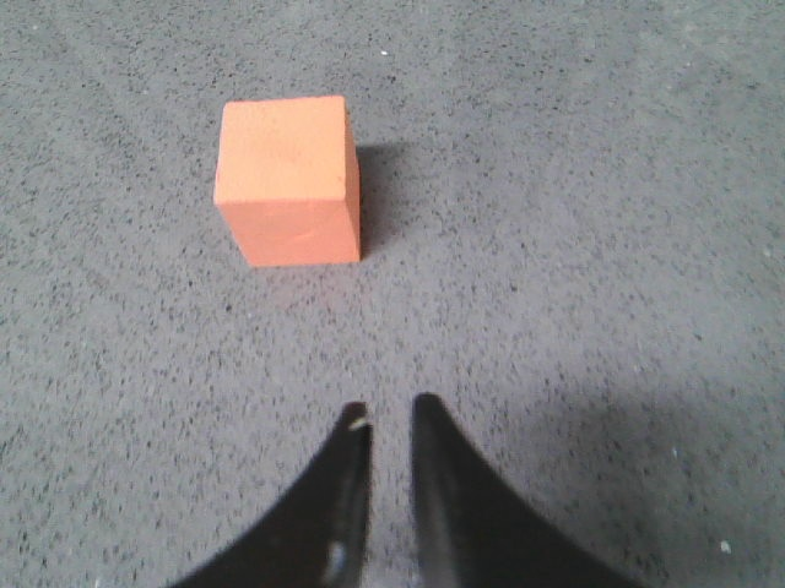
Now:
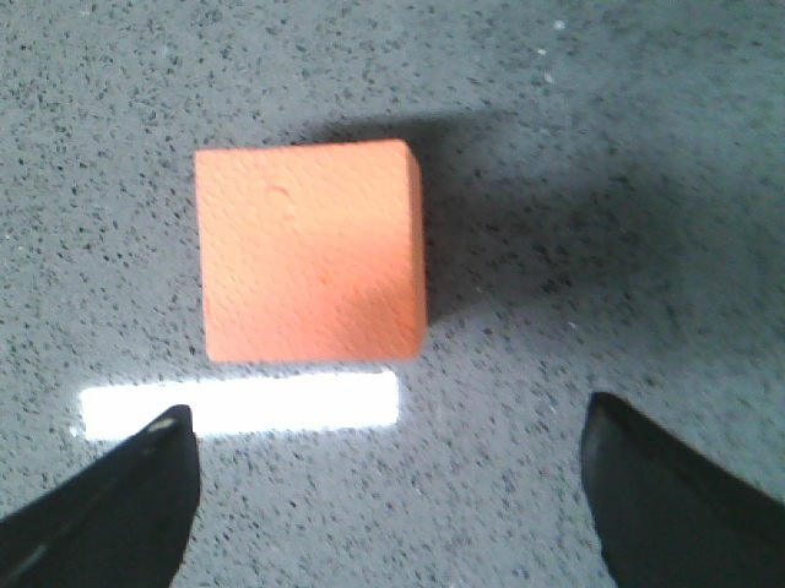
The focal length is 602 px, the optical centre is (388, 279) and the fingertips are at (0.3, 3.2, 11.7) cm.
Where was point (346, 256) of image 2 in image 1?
[305, 149]
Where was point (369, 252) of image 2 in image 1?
[319, 147]
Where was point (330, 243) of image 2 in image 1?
[296, 142]
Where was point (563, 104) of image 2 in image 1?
[447, 138]
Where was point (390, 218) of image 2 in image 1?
[332, 131]
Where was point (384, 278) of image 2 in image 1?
[326, 158]
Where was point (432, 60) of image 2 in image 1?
[368, 119]
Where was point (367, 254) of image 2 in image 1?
[317, 147]
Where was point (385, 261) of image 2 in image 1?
[327, 150]
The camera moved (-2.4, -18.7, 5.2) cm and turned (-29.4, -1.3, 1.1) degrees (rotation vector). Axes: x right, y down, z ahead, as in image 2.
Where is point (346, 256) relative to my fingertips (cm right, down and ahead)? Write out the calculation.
In image 1: (305, 149)
Lens distortion: small
With the camera's turn undone = (305, 149) rotated by (29.4, 1.3, -1.1) degrees = (289, -252)
Disparity in y = -252 − 256 = -508 px
Pixels from centre = -252 − 279 = -531 px
Depth = (focal length × move down − pixels from centre × move ahead) / disparity = (602 × (-18.7) − (-531) × 5.2) / (-508) = (-11257.4 − (-2761.2)) / (-508) = -8496.2 / (-508) = 16.7 cm
Right of the camera = (x − centre x) × depth / focal length = (346 − 388) × 16.7 / 602 = -1.2 cm
Down from the camera = (y − centre y) × depth / focal length = (256 − 279) × 16.7 / 602 = -0.6 cm
From the fingertips = (right, down, depth) − fingertips = (-1.2, -0.6, 16.7) − (0.3, 3.2, 11.7) = (-1.5, -3.8, 5.0) cm
Between the fingers? no
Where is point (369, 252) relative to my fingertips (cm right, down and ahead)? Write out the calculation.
In image 1: (319, 147)
Lens distortion: small
With the camera's turn undone = (319, 147) rotated by (29.4, 1.3, -1.1) degrees = (307, -256)
Disparity in y = -256 − 252 = -508 px
Pixels from centre = -256 − 279 = -535 px
Depth = (focal length × move down − pixels from centre × move ahead) / disparity = (602 × (-18.7) − (-535) × 5.2) / (-508) = (-11257.4 − (-2782)) / (-508) = -8475.4 / (-508) = 16.7 cm
Right of the camera = (x − centre x) × depth / focal length = (369 − 388) × 16.7 / 602 = -0.5 cm
Down from the camera = (y − centre y) × depth / focal length = (252 − 279) × 16.7 / 602 = -0.7 cm
From the fingertips = (right, down, depth) − fingertips = (-0.5, -0.7, 16.7) − (0.3, 3.2, 11.7) = (-0.8, -3.9, 5.0) cm
Between the fingers? no
